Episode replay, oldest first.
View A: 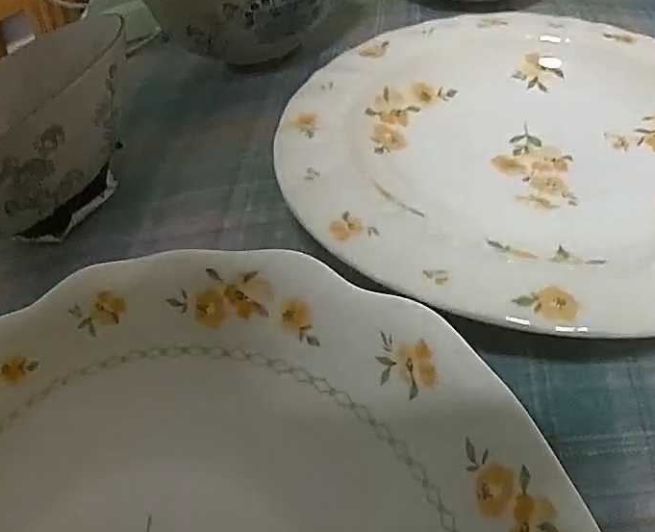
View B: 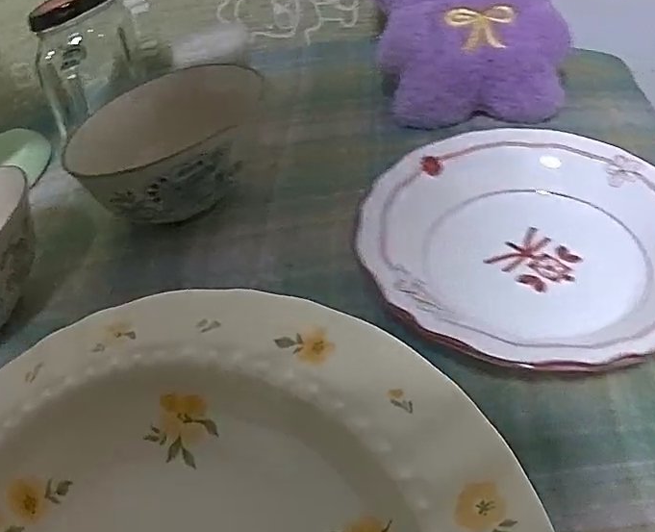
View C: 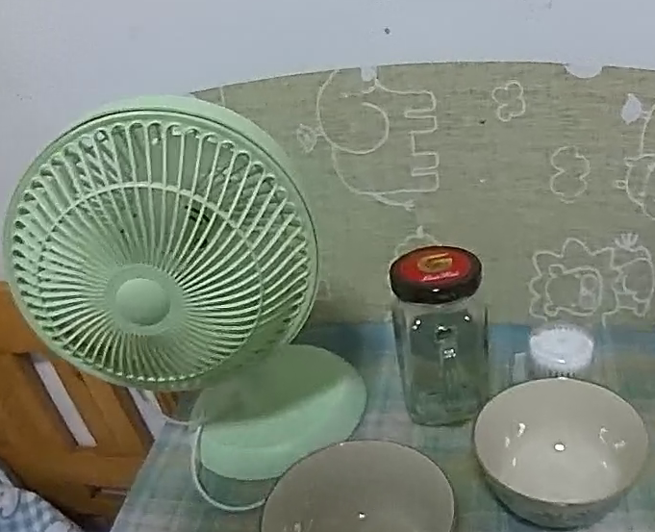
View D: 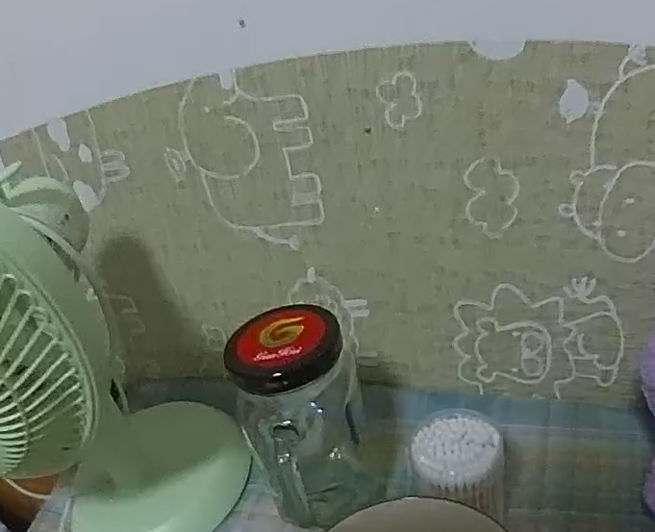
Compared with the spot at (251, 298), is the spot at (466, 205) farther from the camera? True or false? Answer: False.
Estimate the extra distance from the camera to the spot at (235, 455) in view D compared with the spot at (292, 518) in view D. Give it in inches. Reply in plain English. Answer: Just about 3.0 in.
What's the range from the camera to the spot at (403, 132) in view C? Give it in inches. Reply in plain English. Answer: Estimated at 20.8 in.
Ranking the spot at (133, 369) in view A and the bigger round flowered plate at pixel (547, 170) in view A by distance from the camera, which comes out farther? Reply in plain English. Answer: the bigger round flowered plate at pixel (547, 170) in view A
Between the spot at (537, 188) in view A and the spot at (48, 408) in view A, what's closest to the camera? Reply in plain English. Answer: It's the spot at (48, 408) in view A.
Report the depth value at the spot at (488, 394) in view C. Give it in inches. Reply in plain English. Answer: I'd say 19.3 in.
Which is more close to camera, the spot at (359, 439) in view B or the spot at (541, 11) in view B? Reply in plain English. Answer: It's the spot at (359, 439) in view B.
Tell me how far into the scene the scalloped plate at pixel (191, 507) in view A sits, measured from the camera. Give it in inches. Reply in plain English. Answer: Around 5.8 in.
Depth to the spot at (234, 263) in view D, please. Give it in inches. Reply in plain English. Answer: I'd say 18.9 in.
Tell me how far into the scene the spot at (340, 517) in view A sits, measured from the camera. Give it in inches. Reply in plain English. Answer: It's 5.2 in away.
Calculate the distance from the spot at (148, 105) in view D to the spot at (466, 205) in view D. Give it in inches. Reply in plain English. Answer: roughly 9.9 in
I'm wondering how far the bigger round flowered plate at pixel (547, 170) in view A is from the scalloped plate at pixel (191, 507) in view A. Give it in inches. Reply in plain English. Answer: Best guess: 7.1 in.
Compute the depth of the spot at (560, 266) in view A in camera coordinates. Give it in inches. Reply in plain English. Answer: Looks like 6.1 in.
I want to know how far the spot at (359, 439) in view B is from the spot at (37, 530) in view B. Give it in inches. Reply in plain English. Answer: Approximately 4.3 in.
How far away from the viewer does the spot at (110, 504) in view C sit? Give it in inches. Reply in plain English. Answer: Looks like 35.2 in.
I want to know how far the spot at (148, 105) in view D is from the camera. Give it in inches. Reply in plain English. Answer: 17.1 in.
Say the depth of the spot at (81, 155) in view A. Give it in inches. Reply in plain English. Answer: It's 9.2 in away.
